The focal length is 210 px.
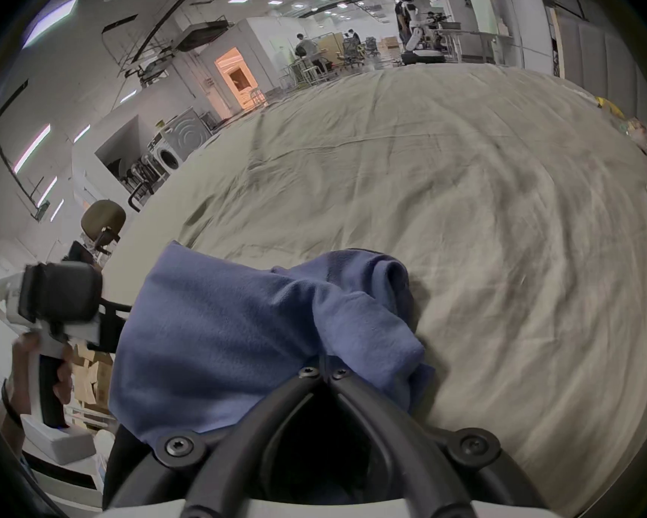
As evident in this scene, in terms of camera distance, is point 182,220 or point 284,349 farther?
point 182,220

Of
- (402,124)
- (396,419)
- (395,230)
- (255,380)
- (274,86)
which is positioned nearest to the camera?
(396,419)

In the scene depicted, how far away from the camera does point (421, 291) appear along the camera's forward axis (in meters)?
0.115

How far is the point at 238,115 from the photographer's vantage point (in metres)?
5.233

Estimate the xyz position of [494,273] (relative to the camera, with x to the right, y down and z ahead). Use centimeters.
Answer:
(10.3, 0.8, 10.1)

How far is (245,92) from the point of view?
5.335 metres

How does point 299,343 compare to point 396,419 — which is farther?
point 299,343

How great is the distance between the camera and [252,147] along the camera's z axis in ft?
1.331

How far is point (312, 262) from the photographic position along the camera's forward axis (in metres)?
0.132

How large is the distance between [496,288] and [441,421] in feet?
0.259

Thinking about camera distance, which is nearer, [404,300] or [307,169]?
[404,300]

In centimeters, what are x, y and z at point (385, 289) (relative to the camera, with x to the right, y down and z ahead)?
(3.2, 1.6, 10.6)

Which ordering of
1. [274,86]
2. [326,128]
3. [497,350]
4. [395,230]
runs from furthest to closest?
[274,86] > [326,128] > [395,230] > [497,350]

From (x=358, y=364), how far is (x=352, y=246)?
0.089m

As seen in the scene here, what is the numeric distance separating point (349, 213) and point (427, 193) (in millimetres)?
67

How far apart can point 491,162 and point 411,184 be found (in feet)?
0.297

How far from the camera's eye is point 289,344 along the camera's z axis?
4.43 inches

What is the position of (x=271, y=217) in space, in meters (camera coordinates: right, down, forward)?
(-0.053, -0.043, 0.214)

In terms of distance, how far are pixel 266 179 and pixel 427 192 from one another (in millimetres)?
208

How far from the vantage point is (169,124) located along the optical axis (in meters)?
1.719

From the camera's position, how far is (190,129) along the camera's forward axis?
1979 millimetres

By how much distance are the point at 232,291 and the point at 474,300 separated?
142 millimetres

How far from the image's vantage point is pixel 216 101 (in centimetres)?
529.7
